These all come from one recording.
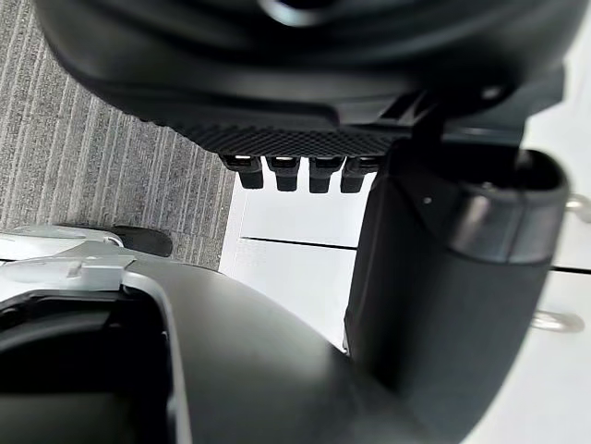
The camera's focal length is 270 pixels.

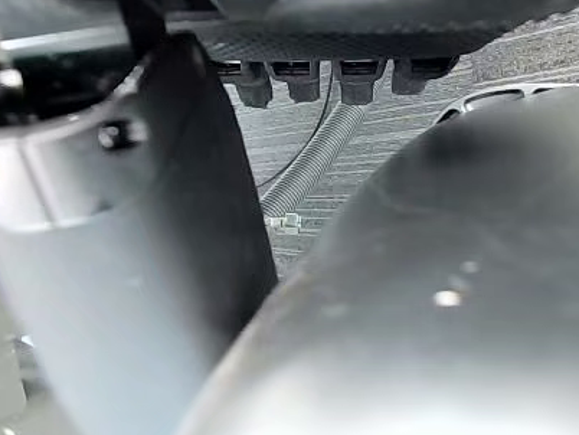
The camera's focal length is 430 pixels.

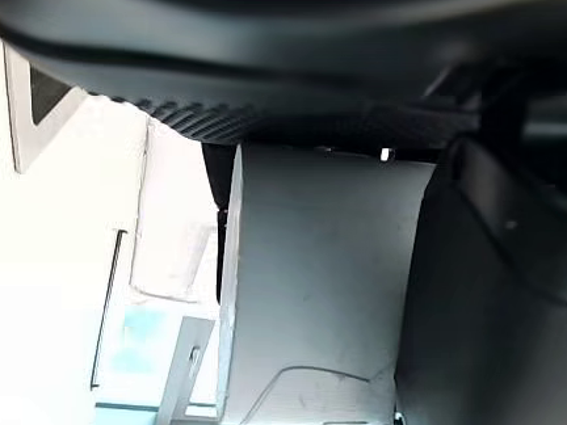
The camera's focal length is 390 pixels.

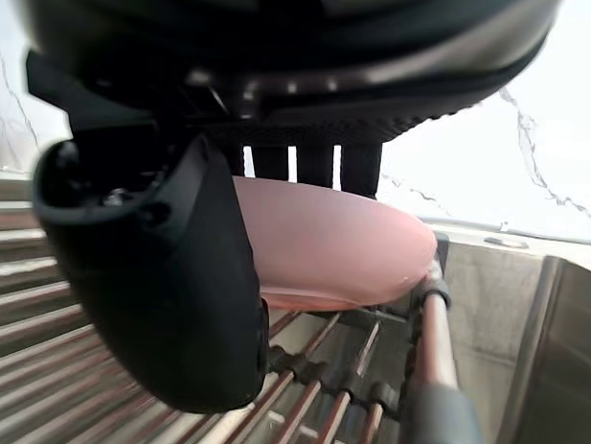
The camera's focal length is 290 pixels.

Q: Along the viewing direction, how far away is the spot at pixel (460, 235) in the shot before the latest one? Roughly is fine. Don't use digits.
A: Five centimetres.
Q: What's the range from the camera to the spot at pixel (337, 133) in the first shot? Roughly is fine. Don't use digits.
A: Seven centimetres.
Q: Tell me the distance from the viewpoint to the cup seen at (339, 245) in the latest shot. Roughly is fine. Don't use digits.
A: Eight centimetres.
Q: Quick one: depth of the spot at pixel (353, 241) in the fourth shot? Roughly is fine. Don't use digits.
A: Nine centimetres.
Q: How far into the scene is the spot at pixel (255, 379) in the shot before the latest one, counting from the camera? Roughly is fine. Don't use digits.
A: Eight centimetres.
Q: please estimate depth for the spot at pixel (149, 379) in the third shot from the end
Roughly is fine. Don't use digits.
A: Six centimetres.
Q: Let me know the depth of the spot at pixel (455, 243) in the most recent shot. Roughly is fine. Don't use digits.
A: Nineteen centimetres.
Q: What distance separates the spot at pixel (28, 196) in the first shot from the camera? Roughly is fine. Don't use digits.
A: Forty-five centimetres.
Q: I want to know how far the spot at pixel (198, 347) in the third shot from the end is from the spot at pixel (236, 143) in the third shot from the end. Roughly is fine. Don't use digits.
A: Three centimetres.
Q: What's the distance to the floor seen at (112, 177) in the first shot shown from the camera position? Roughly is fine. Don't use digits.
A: Fifty-one centimetres.
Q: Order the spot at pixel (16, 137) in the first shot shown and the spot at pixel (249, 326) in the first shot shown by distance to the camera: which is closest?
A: The spot at pixel (249, 326) in the first shot shown.
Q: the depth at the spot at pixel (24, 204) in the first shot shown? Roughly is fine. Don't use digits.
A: Forty-five centimetres.
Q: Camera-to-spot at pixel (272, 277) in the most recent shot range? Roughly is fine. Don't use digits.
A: Eight centimetres.
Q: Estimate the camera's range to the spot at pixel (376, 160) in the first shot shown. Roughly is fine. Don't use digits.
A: Twelve centimetres.
